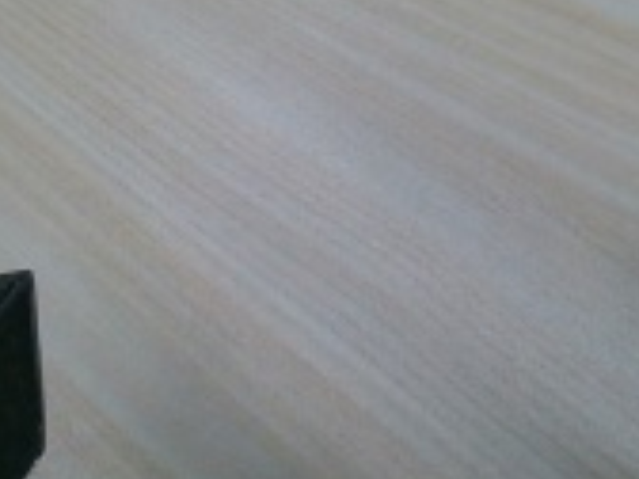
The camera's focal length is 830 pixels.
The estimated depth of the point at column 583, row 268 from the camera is 13.8 centimeters.
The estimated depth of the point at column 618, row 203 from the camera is 14.3 centimeters.
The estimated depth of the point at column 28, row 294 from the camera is 8.8 centimeters.
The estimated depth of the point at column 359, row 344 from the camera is 13.5 centimeters.
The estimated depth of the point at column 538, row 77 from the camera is 15.7 centimeters.
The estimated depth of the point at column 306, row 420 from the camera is 13.0 centimeters.
